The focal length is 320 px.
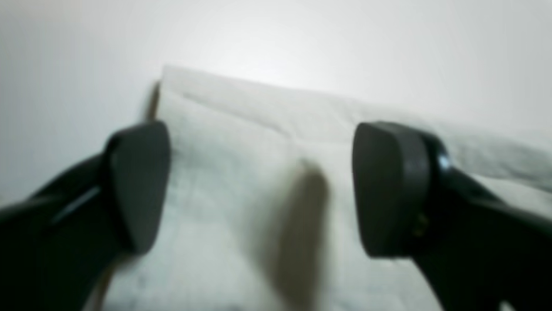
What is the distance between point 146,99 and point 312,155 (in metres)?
0.079

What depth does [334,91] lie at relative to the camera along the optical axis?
0.166 m

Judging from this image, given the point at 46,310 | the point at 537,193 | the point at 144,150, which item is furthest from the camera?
the point at 537,193

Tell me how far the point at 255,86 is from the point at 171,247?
7.9 cm

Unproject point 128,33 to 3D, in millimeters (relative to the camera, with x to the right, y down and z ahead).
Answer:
(-66, -55, 141)

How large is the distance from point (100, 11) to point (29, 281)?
124 millimetres

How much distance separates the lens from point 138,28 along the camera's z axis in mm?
143

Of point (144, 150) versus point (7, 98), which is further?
point (7, 98)

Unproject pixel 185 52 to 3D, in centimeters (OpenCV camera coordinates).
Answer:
(-4.2, -4.8, 14.7)

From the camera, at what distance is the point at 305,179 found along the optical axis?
14.9cm

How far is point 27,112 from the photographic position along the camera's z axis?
4.84 inches

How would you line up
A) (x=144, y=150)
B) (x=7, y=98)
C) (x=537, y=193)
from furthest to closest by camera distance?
(x=537, y=193), (x=7, y=98), (x=144, y=150)

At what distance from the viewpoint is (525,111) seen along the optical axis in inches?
8.00

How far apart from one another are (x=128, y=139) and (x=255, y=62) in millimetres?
93

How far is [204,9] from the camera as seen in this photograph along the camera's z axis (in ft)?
0.505

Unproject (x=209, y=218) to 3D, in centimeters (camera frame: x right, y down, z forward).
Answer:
(-2.8, 2.7, 13.5)

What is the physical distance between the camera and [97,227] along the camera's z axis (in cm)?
7.3

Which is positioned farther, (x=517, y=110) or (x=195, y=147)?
(x=517, y=110)

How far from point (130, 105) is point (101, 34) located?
0.034 metres

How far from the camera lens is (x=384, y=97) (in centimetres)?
17.4

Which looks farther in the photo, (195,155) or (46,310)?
(195,155)

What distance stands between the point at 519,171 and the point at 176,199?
0.173 meters

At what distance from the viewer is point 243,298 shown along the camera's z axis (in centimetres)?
13.0
